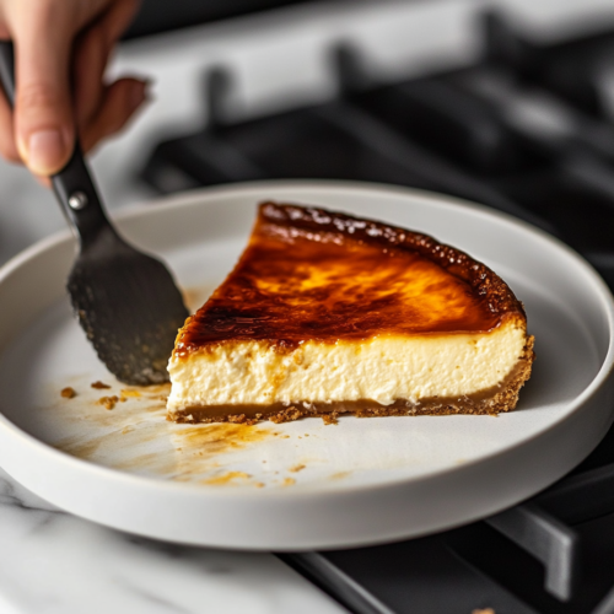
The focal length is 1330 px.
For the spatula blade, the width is 1.4in.
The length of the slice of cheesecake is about 4.4in.
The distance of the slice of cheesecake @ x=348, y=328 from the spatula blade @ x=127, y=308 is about 3.1in.
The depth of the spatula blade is 17.9in.
